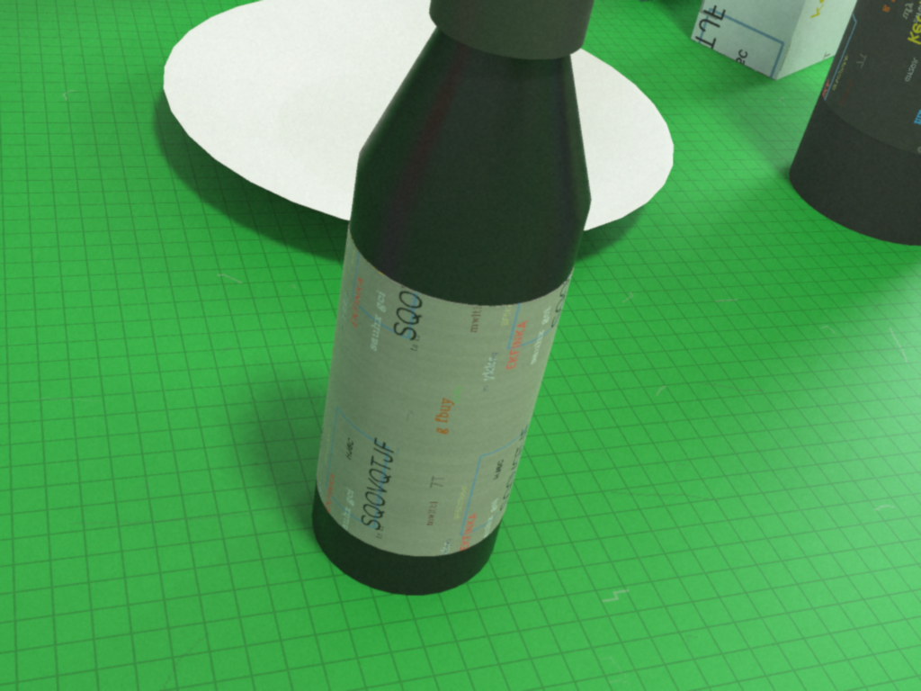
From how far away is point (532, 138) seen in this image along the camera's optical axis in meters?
0.210

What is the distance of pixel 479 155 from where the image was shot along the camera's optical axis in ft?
0.685

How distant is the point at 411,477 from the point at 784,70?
0.407 m

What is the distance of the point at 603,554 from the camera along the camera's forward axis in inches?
11.83

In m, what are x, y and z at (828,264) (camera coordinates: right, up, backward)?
(0.144, 0.032, -0.440)

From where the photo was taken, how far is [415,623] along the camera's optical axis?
0.893ft

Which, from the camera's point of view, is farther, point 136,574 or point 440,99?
point 136,574

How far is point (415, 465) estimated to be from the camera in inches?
9.86

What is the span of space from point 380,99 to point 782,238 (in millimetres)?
176

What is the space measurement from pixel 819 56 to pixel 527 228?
44.6 centimetres

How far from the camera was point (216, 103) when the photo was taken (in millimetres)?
428

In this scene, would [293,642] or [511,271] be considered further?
[293,642]

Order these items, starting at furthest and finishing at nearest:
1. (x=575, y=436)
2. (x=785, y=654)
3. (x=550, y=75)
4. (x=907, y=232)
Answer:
1. (x=907, y=232)
2. (x=575, y=436)
3. (x=785, y=654)
4. (x=550, y=75)

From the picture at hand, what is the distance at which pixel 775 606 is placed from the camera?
29.6 cm

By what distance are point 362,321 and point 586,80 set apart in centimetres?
29.2

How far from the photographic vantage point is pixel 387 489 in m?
0.257

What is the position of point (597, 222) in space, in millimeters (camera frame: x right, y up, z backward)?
(48, 43, -392)
